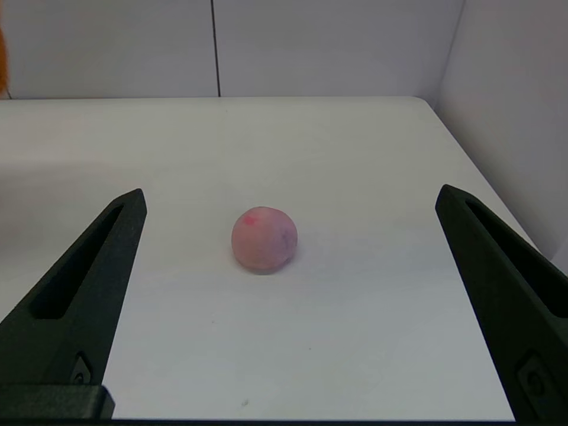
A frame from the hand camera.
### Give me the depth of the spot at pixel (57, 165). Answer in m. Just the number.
0.482

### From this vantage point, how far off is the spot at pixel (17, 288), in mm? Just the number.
318

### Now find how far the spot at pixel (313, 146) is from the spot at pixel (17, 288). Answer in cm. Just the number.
38.2

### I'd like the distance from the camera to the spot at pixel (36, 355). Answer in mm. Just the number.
63

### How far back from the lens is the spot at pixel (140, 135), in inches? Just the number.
21.7

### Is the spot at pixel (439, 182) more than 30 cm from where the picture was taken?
Yes.

